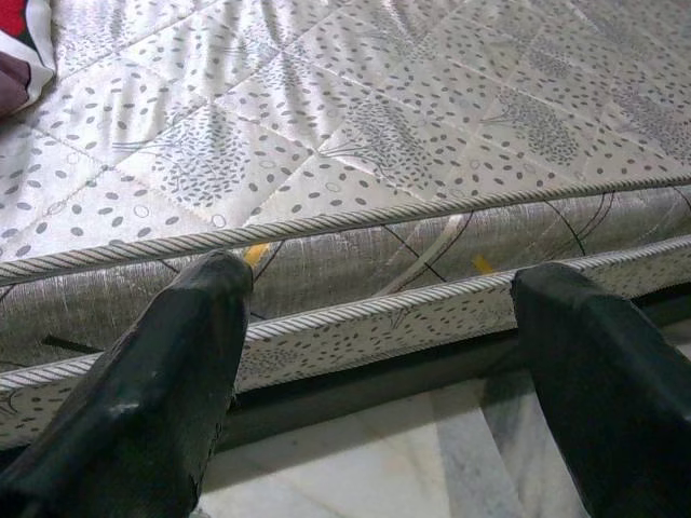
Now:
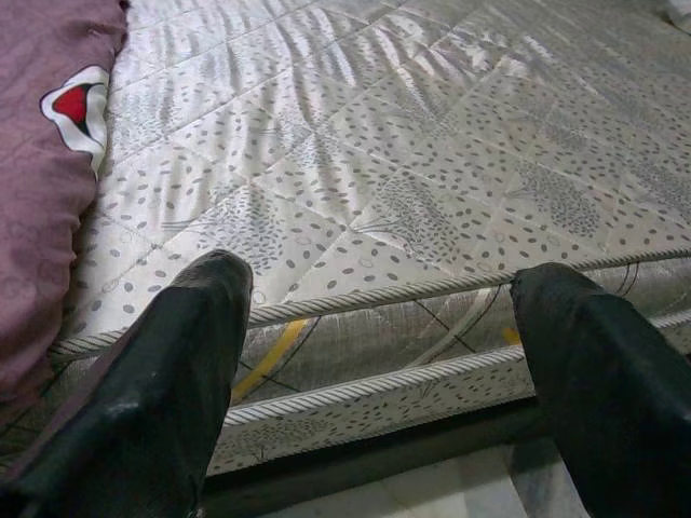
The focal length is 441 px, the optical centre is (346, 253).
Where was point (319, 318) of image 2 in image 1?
[282, 242]
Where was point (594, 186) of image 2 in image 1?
[575, 114]
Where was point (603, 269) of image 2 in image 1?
[578, 197]
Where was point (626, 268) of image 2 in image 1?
[601, 197]
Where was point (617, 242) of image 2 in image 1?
[594, 171]
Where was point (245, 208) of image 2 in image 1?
[205, 130]
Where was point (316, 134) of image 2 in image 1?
[285, 54]
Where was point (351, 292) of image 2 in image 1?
[317, 216]
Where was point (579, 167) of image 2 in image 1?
[561, 95]
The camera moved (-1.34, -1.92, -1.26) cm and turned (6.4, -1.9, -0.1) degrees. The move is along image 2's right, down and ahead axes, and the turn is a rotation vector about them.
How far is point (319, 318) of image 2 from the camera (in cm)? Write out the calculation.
Match in image 1: (282, 242)
Lens distortion: small
Without the rotation = (282, 242) rotated by (-6.4, 1.9, 0.1) degrees = (297, 291)
Shift in y = 291 - 318 = -27 px
Pixels from centre = 291 - 253 = 38 px
Depth = (focal length · move down - pixels from centre · move ahead) / shift = (441 · (-1.92) - 38 · (-1.26)) / (-27) = (-846.72 - (-47.88)) / (-27) = -798.84 / (-27) = 29.6 cm
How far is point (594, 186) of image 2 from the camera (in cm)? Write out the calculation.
Match in image 1: (575, 114)
Lens distortion: small
Without the rotation = (575, 114) rotated by (-6.4, 1.9, 0.1) degrees = (587, 165)
Shift in y = 165 - 186 = -21 px
Pixels from centre = 165 - 253 = -88 px
Depth = (focal length · move down - pixels from centre · move ahead) / shift = (441 · (-1.92) - (-88) · (-1.26)) / (-21) = (-846.72 - 110.88) / (-21) = -957.6 / (-21) = 45.6 cm
